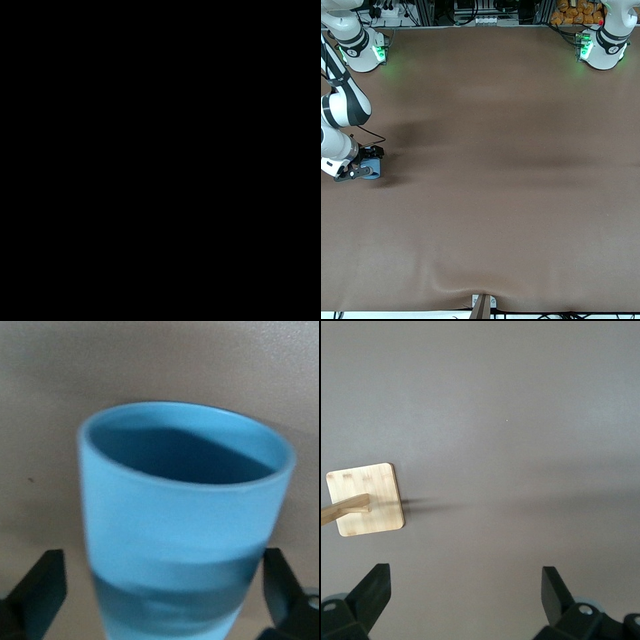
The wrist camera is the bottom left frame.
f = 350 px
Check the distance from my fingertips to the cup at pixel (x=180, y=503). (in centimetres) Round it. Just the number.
7
